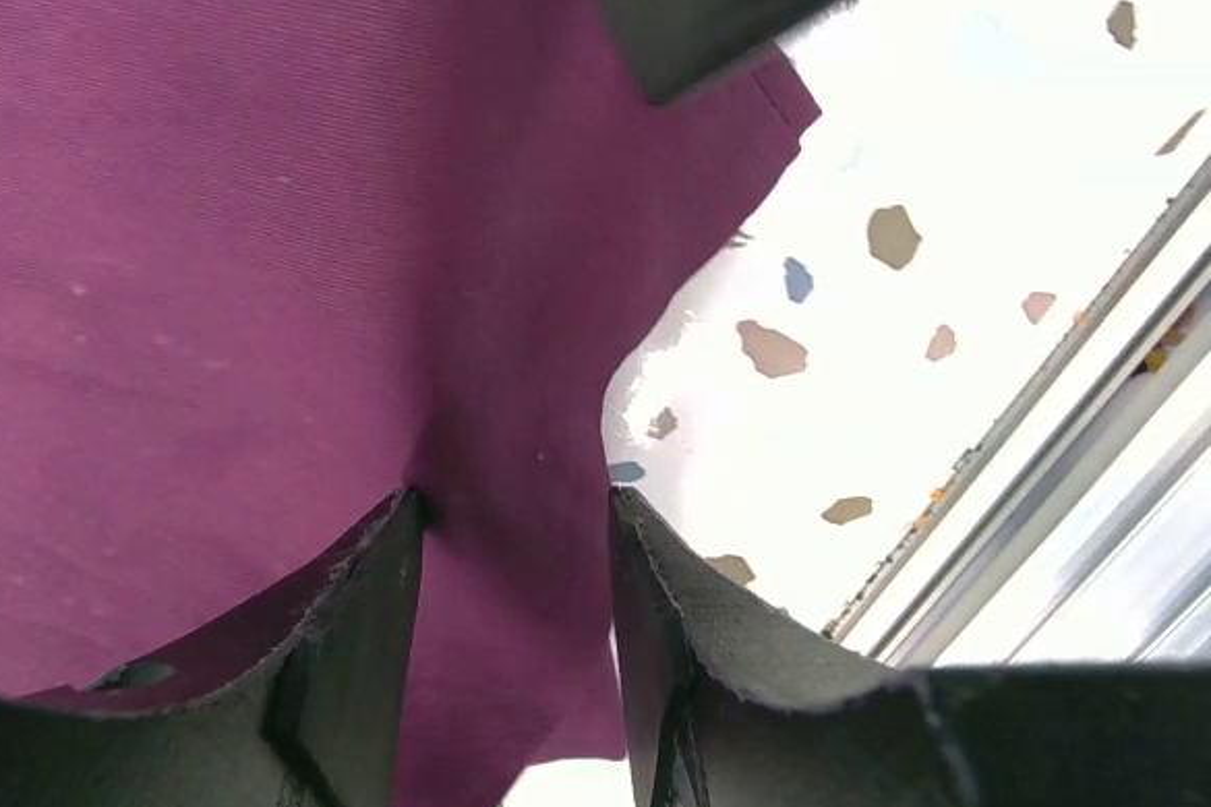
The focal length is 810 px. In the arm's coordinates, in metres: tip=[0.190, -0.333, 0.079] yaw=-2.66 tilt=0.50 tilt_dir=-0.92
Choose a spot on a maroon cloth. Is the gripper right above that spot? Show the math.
Maroon cloth: at (292, 207)
Going straight down, the gripper lands at: (532, 442)
Error right in the picture ≈ -0.041 m
Error up in the picture ≈ 0.051 m
Picture right, in the arm's axes = (cos(yaw), sin(yaw)) = (cos(-2.66), sin(-2.66)) = (-0.886, -0.463)
Picture up, in the arm's axes = (-sin(yaw), cos(yaw)) = (0.463, -0.886)
Move = error right × picture right + error up × picture up = -0.041 × (-0.886, -0.463) + 0.051 × (0.463, -0.886) = (0.060, -0.026) m
Target = tip + move = (0.190, -0.333) + (0.060, -0.026) = (0.250, -0.359) m
Length of the move = √(0.060² + (-0.026)²) = 0.065 m
Lined up (within 0.02 m)? 0.065 ≥ 0.02, so no
